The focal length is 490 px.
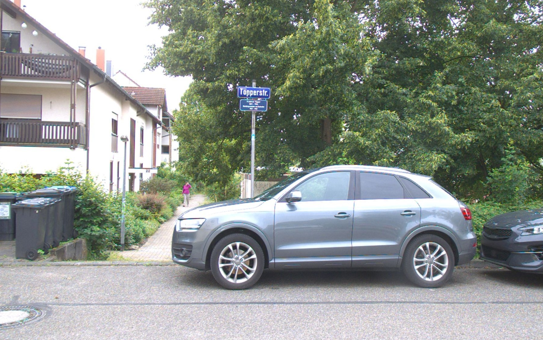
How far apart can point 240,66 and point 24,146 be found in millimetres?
15035

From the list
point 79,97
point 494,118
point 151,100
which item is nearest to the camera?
point 494,118

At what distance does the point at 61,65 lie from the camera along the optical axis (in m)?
22.8

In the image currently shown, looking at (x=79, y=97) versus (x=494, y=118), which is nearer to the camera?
(x=494, y=118)

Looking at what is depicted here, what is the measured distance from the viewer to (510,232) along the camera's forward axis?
7.22 meters

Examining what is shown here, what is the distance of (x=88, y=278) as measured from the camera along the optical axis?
692 cm

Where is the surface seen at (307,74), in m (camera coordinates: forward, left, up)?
(9.33, -0.69, 1.74)

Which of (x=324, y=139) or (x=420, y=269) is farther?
(x=324, y=139)

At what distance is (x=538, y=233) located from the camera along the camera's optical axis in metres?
6.71

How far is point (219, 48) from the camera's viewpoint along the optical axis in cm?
1033

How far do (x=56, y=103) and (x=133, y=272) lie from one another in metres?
18.0

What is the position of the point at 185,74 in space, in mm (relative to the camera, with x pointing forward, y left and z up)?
(11984, 2106, 2212)

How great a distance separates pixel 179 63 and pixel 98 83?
15.4 meters

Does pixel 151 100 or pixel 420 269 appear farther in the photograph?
pixel 151 100

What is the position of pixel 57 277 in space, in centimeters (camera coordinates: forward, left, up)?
(711, 307, -147)

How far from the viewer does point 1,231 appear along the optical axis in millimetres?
9978

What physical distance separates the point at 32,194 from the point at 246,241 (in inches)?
201

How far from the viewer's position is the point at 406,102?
35.9ft

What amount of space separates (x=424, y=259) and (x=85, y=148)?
64.8 ft

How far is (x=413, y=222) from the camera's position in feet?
21.2

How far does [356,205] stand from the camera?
642cm

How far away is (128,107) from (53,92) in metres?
8.93

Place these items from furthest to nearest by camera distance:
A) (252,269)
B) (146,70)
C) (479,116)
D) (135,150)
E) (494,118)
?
(135,150)
(146,70)
(479,116)
(494,118)
(252,269)
